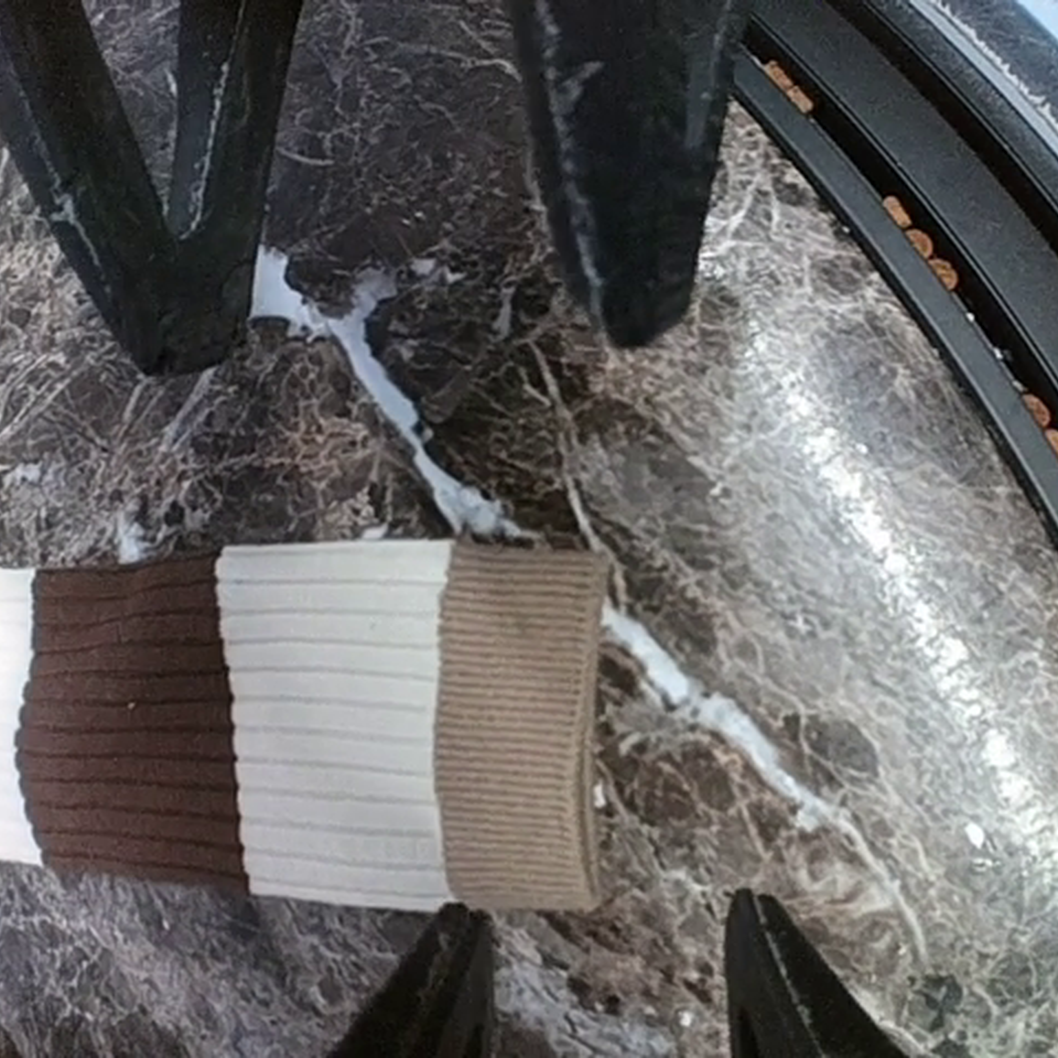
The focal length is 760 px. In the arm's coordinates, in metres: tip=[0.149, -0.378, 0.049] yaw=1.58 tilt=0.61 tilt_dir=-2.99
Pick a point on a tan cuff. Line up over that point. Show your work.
Tan cuff: pixel (519, 627)
Going straight down, the gripper lands at: (629, 867)
Error right in the image ~ -0.020 m
Error up in the image ~ 0.045 m
Image right, in the arm's axes = (cos(yaw), sin(yaw)) = (cos(1.58), sin(1.58)) = (-0.009, 1.000)
Image up, in the arm's axes = (-sin(yaw), cos(yaw)) = (-1.000, -0.009)
Move = error right * image right + error up * image up = -0.020 * (-0.009, 1.000) + 0.045 * (-1.000, -0.009) = (-0.045, -0.020) m
Target = tip + move = (0.149, -0.378) + (-0.045, -0.020) = (0.104, -0.398) m
Length of the move = sqrt((-0.045)**2 + (-0.020)**2) = 0.049 m
Lined up before the move (within 0.02 m)? 0.049 >= 0.02, so no
